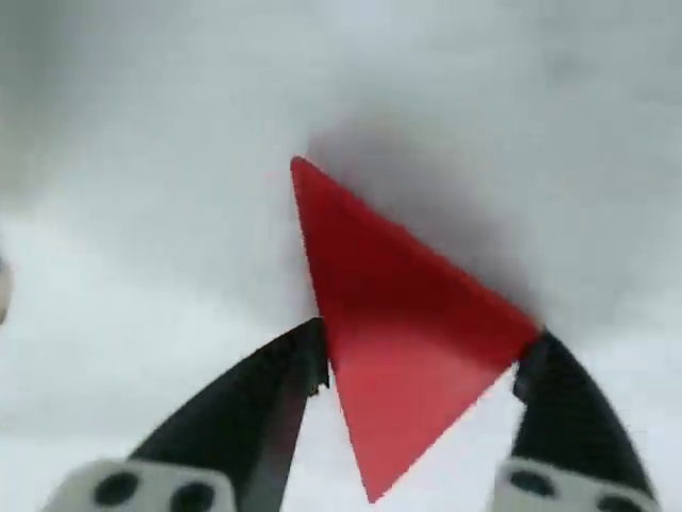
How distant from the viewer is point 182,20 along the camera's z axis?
0.317ft

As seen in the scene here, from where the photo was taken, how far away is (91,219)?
122 mm

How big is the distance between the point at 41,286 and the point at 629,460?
0.466 feet

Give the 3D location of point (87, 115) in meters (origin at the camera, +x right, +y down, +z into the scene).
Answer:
(-0.054, -0.029, 0.107)

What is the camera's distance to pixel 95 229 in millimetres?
123

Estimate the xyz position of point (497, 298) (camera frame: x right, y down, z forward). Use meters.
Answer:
(0.041, 0.012, 0.123)

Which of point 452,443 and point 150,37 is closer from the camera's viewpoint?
point 150,37

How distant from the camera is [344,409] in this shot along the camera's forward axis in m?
0.137

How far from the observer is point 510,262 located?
0.396 feet

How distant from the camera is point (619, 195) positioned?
0.374 ft

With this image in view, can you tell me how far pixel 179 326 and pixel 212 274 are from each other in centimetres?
2.1

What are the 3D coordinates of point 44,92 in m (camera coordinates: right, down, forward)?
(-0.063, -0.034, 0.106)

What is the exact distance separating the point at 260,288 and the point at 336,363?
29mm

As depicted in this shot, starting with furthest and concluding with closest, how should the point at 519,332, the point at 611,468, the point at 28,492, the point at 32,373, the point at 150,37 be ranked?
the point at 28,492
the point at 32,373
the point at 519,332
the point at 150,37
the point at 611,468

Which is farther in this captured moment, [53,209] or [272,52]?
[53,209]

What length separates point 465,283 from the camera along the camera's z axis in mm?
120

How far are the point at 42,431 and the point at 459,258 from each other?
0.145 m

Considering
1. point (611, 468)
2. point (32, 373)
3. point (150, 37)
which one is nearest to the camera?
point (611, 468)

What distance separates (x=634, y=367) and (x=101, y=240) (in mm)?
148

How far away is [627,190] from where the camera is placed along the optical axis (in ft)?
0.372

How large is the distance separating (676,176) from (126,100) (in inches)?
4.87

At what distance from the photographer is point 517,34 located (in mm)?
98

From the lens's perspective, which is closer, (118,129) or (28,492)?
(118,129)
